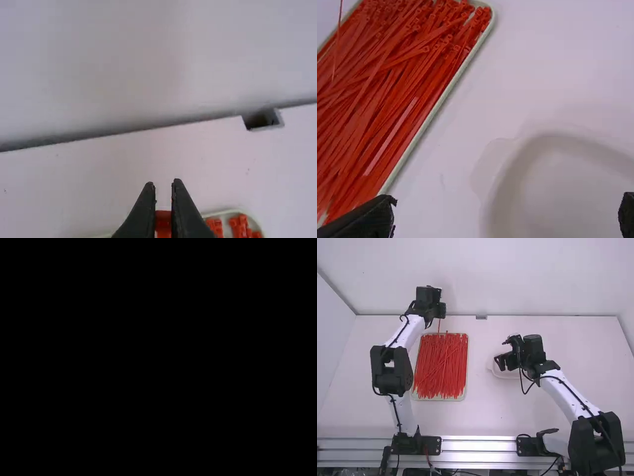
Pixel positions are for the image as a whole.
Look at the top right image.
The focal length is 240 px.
Operator check: the shallow white dish at pixel <493, 159> left or right of TCP?
[A] right
[B] left
=> [B]
What's the approach-axis offset to the shallow white dish at pixel <493, 159> from the fingertips?
[A] 6 cm
[B] 12 cm
=> [B]
